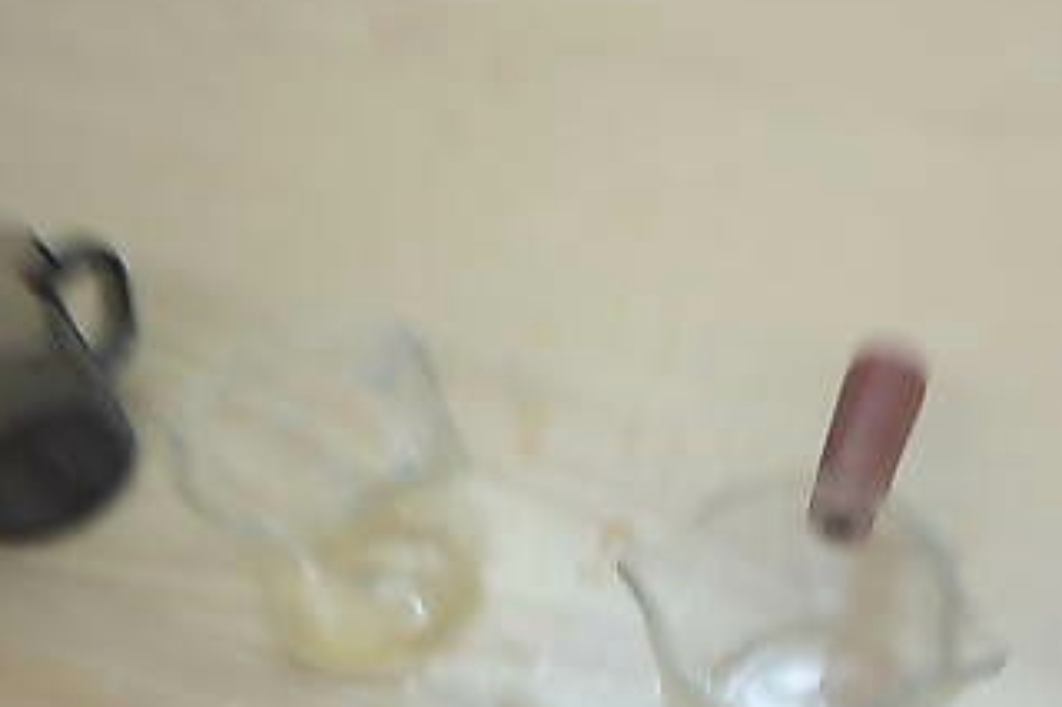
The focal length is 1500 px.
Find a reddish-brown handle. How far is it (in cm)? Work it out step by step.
Location: (864, 439)
Opposite edges: (833, 542), (898, 346)
Span in pixels = √((898 - 833)² + (542 - 346)²) = 206 px
True span ≈ 4.9 cm
Depth = focal length × true span / span in pixels = 1500 × 4.9 / 206 = 35.7 cm
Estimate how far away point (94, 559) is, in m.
0.393
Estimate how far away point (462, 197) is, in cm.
46.8
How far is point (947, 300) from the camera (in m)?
0.414
